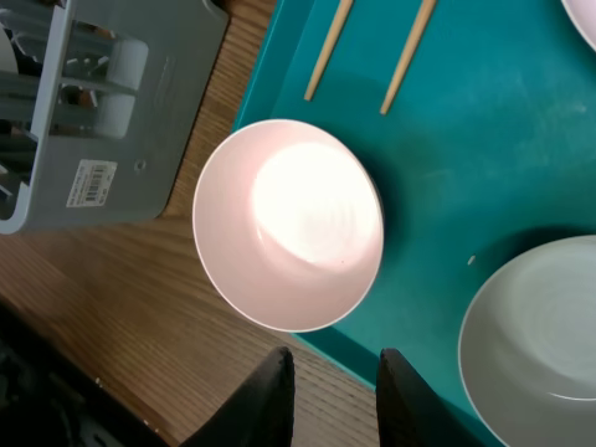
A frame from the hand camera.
The point at (385, 288) and the point at (216, 383): which is further from the camera? Answer: the point at (216, 383)
I want to know how far the point at (333, 289) is from the point at (534, 406). Answer: 0.129 m
Checking: how far is the point at (520, 180) from my camera right now? Answer: 0.208 m
What is the depth value of the point at (140, 293)? Answer: 0.355 m
The point at (534, 406) is how far from the camera? Answer: 0.210 m
Range to the point at (333, 289)? Answer: 0.248 m
From where this photo was taken, how far away is the point at (159, 248)? Answer: 0.338 m
Please estimate how far the point at (159, 248) lies from the point at (385, 288). Answer: 0.189 m
